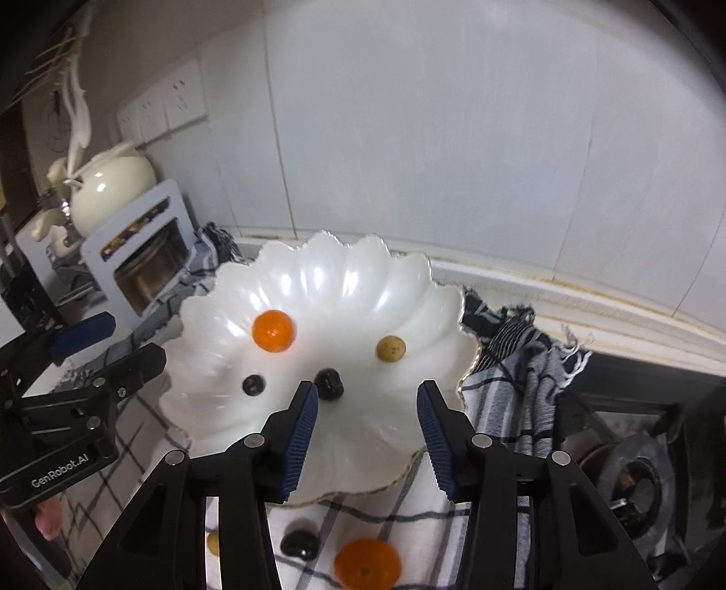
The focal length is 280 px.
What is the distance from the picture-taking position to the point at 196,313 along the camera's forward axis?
10.00 inches

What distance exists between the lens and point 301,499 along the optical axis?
0.440 feet

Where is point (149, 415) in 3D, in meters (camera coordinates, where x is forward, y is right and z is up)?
(0.225, -0.242, -0.115)

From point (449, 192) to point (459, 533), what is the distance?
30.5 centimetres

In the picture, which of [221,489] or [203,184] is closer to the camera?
[221,489]

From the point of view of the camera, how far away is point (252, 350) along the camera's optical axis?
0.279 m

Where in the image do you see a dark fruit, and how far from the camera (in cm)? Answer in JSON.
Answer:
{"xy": [299, 543], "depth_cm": 14.2}

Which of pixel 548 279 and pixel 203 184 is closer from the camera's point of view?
pixel 548 279

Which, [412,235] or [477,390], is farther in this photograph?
[412,235]

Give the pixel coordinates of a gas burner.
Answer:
[635,477]

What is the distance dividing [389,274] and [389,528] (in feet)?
0.816

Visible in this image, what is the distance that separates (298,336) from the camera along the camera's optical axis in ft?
0.959

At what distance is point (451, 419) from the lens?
0.279ft

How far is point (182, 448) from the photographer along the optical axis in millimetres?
206

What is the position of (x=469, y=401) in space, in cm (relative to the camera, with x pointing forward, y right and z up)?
(23.7, 9.5, -8.2)

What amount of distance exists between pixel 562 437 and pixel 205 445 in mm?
268

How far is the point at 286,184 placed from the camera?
31.0 cm

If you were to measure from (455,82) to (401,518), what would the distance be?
366 millimetres

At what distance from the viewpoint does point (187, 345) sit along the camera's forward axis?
9.17 inches
